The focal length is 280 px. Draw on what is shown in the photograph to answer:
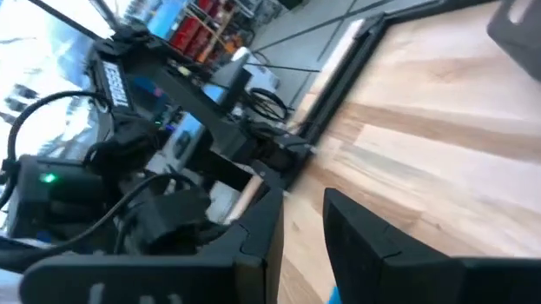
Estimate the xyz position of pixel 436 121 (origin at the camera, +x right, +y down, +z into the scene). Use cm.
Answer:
(22.6, -4.2, 37.8)

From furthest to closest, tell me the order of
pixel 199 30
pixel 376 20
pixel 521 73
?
pixel 199 30
pixel 376 20
pixel 521 73

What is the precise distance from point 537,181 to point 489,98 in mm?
122

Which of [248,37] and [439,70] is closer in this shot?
[439,70]

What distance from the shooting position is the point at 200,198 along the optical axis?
0.901 ft

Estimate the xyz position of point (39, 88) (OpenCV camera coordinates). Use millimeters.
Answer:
(-3222, -890, 3990)

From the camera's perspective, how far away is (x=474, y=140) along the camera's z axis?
321 millimetres

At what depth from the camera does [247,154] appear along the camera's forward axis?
0.574 metres

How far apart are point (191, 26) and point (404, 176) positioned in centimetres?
569.7

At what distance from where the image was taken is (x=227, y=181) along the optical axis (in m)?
0.980

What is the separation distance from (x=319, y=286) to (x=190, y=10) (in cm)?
576.0

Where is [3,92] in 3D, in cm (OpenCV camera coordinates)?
(-356.5, -79.3, 383.4)

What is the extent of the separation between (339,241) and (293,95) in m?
3.033

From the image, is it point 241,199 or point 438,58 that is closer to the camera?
point 438,58

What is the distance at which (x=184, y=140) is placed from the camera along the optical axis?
3.178ft

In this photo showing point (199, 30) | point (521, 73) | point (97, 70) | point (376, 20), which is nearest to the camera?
point (521, 73)

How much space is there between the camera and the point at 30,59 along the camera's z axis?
3898mm

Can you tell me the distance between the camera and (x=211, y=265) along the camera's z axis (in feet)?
0.113

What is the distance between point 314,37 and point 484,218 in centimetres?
349.3

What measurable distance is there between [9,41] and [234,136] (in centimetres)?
483.8

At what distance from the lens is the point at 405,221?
1.124ft

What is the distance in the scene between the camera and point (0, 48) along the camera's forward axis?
3.746m

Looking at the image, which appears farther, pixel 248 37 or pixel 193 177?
pixel 248 37
